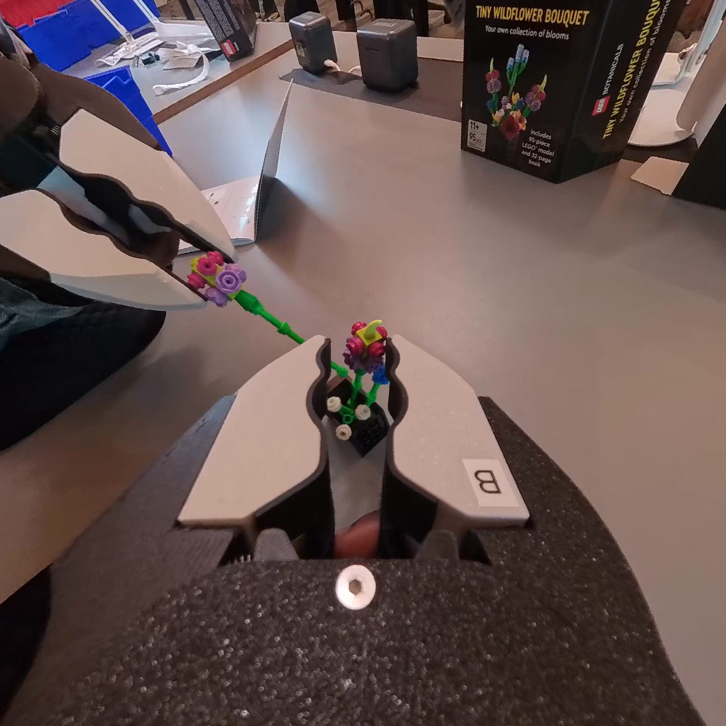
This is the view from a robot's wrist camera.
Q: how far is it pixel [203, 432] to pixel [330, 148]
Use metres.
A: approximately 0.421 metres
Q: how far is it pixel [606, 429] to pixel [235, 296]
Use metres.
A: approximately 0.196 metres
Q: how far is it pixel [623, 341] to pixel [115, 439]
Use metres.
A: approximately 0.343 metres
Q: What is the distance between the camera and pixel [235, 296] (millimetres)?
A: approximately 141 millimetres
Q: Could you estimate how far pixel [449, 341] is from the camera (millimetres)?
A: approximately 220 millimetres
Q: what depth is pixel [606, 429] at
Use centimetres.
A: approximately 17.1 centimetres
